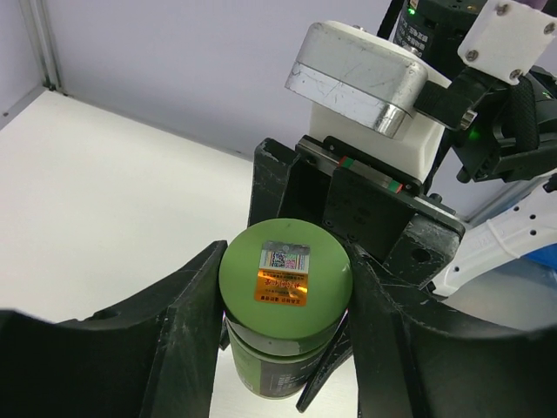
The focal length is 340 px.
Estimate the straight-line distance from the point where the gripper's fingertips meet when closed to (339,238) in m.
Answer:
0.045

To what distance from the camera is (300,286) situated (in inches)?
4.92

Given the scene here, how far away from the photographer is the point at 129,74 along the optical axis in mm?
707

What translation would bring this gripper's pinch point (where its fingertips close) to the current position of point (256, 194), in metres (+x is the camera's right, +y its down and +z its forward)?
(-0.014, -0.027, 0.024)

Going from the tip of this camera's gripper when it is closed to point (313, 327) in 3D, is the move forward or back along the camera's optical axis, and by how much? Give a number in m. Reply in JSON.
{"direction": "back", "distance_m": 0.032}

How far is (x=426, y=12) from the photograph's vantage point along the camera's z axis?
15.8 centimetres

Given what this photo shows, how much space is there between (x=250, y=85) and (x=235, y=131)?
0.126 metres

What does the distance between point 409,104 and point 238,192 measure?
0.596 meters

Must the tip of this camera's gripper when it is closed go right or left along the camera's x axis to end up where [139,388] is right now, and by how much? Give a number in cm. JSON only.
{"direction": "left", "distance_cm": 2.8}

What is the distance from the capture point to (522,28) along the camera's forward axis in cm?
9.5

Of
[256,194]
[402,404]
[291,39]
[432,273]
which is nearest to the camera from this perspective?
[402,404]

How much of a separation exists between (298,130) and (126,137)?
0.358 metres

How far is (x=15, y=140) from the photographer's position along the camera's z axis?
0.600 m

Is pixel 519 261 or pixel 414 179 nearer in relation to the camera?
pixel 414 179

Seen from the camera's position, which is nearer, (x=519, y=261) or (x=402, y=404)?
(x=402, y=404)

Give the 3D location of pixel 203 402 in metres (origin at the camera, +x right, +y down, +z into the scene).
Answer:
(-0.025, 0.061, 0.106)

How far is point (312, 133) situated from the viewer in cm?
16.9

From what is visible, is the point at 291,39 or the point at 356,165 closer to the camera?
the point at 356,165

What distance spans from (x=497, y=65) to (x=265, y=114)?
0.661 meters

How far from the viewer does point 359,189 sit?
0.500 ft

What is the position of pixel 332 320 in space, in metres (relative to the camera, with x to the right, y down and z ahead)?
(0.017, 0.039, 0.119)

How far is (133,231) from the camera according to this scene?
56.7 centimetres

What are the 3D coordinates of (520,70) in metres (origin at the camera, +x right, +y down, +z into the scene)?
(0.071, -0.042, 0.100)

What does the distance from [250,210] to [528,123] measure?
0.173 m

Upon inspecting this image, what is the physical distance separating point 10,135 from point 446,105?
2.434ft

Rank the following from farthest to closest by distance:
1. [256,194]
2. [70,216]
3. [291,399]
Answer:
[70,216] → [291,399] → [256,194]

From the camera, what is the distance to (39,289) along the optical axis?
472mm
